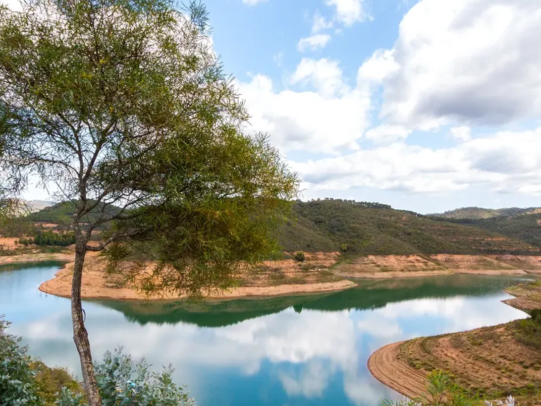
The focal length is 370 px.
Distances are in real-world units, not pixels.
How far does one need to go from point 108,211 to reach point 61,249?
7221cm

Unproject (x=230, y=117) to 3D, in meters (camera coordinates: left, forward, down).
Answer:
(0.52, 4.59, -1.05)

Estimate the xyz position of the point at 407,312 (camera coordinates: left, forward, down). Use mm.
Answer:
(-14333, 39500, 11690)

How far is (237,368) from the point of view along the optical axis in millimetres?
20828

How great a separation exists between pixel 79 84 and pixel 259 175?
7.35ft

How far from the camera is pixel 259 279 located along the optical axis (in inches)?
1777

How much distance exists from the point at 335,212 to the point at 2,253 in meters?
63.2

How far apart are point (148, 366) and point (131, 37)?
12.8 ft

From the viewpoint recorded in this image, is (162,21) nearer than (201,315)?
Yes

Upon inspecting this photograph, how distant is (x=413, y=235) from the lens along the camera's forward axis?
246 ft

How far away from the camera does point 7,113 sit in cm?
388

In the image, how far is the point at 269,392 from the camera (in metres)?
17.8

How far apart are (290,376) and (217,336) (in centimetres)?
891

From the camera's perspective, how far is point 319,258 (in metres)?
58.3

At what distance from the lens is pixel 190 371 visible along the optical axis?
784 inches

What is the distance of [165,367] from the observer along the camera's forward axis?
4407 mm

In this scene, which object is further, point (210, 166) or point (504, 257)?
point (504, 257)

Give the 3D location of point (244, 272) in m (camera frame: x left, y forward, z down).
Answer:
(0.43, 5.53, 1.08)

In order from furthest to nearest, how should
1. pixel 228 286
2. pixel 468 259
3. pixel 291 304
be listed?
pixel 468 259
pixel 291 304
pixel 228 286

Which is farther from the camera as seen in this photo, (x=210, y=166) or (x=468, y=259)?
(x=468, y=259)

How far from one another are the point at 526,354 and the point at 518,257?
5935cm

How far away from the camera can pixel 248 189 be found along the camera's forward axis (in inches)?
177

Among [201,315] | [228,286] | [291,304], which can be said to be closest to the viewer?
[228,286]
